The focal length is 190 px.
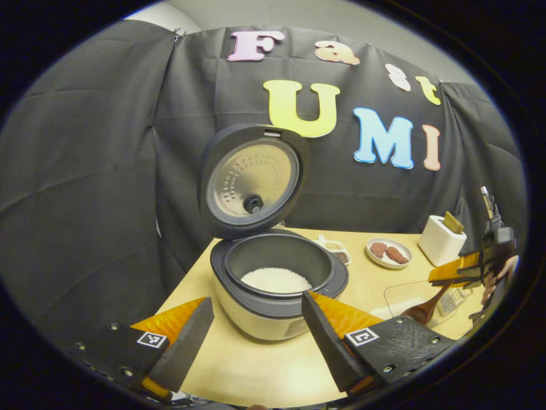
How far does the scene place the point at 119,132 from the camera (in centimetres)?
47.6

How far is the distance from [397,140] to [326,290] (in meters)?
0.871

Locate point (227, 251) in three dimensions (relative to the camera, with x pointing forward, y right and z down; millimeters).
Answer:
(352, -91, 108)

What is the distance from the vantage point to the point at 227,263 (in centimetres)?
31.7

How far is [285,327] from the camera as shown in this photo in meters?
0.236

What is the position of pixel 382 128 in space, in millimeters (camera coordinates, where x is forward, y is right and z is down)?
(695, 536, -419)

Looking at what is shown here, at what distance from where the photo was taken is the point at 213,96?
0.659 metres

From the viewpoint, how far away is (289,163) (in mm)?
377

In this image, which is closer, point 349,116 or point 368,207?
point 349,116

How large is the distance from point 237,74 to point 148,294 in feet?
4.086

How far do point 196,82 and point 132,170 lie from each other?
0.550 m

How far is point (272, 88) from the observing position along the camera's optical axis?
652 mm

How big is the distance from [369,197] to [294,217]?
383mm

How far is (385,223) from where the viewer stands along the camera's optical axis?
84.0 cm

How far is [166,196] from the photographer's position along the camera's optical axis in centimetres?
76.5

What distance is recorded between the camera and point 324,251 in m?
0.376

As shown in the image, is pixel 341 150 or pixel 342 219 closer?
pixel 341 150

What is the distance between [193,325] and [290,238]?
14.15 inches

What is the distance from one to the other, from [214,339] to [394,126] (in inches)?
44.99

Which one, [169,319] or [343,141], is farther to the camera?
[343,141]

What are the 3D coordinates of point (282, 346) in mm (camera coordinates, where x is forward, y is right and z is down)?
(263, 30, 323)
